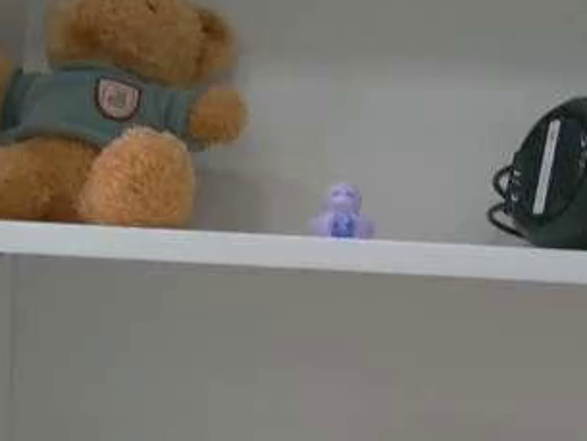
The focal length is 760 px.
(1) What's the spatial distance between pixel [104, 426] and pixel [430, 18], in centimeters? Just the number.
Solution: 46.3
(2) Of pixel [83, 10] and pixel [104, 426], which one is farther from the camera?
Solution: pixel [104, 426]
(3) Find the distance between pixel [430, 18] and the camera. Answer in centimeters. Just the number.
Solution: 66.9
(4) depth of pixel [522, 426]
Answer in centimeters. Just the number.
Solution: 62.5
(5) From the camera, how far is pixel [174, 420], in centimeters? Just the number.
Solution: 67.6
